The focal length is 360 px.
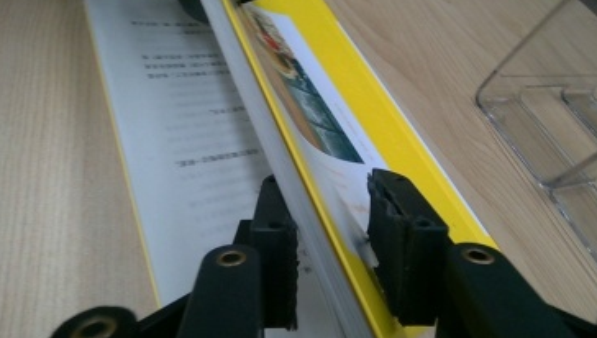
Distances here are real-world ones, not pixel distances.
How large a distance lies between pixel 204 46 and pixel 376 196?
0.159 m

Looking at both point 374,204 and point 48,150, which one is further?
point 48,150

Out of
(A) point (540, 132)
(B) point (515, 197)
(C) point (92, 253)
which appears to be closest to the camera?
(C) point (92, 253)

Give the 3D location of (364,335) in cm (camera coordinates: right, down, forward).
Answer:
(1.4, 3.6, 7.6)

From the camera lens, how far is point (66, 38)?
184 mm

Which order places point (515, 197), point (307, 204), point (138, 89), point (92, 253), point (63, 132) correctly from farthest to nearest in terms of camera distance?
point (515, 197), point (138, 89), point (63, 132), point (92, 253), point (307, 204)

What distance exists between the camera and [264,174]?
0.171m

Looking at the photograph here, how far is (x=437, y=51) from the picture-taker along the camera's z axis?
27.8 centimetres

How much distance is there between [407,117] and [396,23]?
10.4 cm

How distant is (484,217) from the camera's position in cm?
19.3

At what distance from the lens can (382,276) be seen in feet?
0.284

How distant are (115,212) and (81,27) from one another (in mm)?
114

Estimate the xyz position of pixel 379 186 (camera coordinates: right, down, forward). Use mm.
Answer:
(22, 5, 96)

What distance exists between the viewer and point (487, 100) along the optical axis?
25.2 centimetres

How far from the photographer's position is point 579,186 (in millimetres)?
223

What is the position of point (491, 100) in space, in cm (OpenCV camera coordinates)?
(13.9, -4.9, 25.4)

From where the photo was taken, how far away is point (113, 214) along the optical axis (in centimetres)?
14.1

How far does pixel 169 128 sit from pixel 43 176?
0.054 m

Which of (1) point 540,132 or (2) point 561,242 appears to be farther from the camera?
(1) point 540,132

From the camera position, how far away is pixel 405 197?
3.40 inches

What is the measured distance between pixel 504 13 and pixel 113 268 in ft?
1.324

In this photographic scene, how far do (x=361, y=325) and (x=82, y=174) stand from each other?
0.127 metres

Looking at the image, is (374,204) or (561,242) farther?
(561,242)
